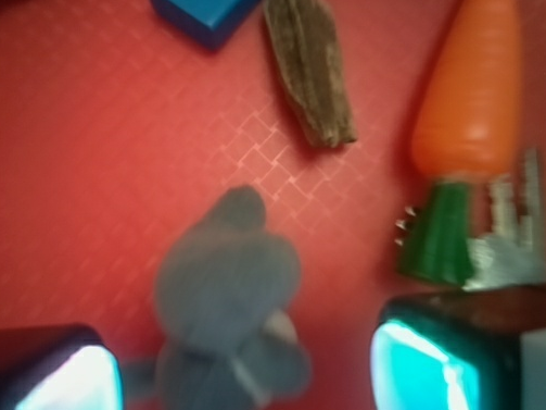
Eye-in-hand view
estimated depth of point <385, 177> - 125mm.
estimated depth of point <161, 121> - 122mm.
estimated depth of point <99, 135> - 120mm.
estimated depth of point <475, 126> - 108mm.
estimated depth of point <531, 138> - 131mm.
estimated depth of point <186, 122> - 122mm.
